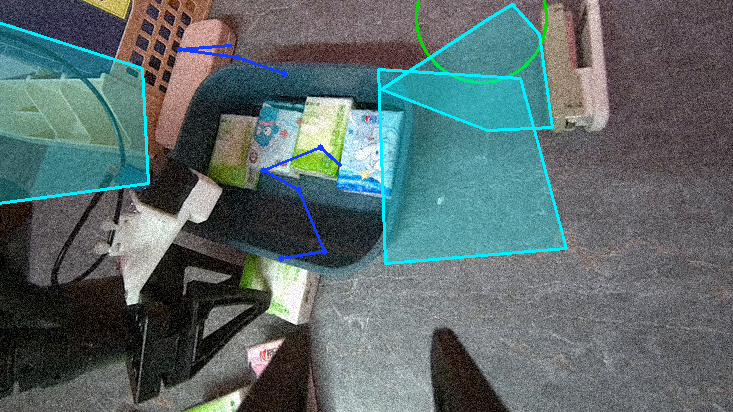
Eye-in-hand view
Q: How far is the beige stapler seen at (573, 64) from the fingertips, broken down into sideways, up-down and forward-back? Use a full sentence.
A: Relative to the jaws and in their own frame, the beige stapler seen at (573, 64) is 16.3 centimeters right, 4.8 centimeters up and 19.5 centimeters forward.
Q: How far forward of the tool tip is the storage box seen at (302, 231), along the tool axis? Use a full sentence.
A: Looking down the gripper's axis, the fingertips are behind the storage box seen at (302, 231) by 19.6 centimeters.
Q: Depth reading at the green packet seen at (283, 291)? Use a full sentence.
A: The z-distance from the camera to the green packet seen at (283, 291) is 28.2 centimeters.
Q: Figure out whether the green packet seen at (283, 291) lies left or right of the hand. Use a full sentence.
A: Measured against the claw, the green packet seen at (283, 291) lies left.
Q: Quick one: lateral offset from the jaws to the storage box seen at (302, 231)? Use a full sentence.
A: The side offset from the fingertips to the storage box seen at (302, 231) works out to 6.6 centimeters left.
